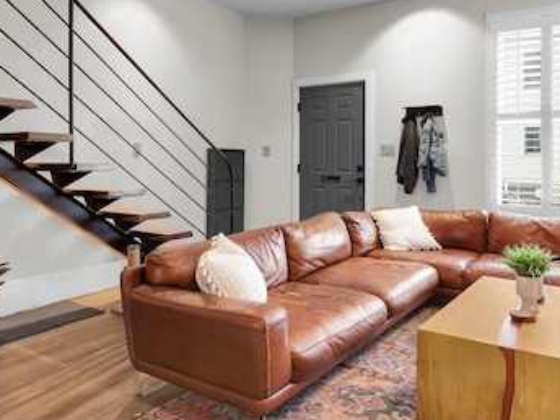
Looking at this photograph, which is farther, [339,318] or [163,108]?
[163,108]

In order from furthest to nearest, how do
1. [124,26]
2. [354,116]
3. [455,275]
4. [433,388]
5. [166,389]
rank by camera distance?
[354,116] → [124,26] → [455,275] → [166,389] → [433,388]

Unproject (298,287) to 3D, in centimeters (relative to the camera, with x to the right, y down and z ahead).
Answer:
(13, 48, 306)

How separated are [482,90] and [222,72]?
3.03m

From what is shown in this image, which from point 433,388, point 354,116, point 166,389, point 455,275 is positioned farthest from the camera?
point 354,116

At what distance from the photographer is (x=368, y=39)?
17.5ft

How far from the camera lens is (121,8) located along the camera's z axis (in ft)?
14.6

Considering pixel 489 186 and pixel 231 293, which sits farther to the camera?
pixel 489 186

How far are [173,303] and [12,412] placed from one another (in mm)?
969

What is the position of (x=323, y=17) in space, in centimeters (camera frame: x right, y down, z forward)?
(55, -243, 567)

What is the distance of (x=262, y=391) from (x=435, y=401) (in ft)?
2.52

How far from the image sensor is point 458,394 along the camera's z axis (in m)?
2.08

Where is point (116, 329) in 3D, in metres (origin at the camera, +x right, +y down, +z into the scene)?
(-1.17, 0.84, 3.58)

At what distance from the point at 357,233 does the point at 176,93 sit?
2574mm

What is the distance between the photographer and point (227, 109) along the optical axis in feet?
19.1

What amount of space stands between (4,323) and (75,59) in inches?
87.4

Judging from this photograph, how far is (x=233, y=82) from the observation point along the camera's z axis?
5.89 m

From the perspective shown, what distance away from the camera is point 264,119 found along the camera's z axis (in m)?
6.09

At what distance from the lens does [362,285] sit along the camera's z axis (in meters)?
3.07

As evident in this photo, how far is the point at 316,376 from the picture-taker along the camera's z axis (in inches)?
91.3

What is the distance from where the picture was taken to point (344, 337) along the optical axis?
2465 millimetres

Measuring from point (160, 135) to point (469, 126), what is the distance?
10.7 feet

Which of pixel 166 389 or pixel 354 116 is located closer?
pixel 166 389
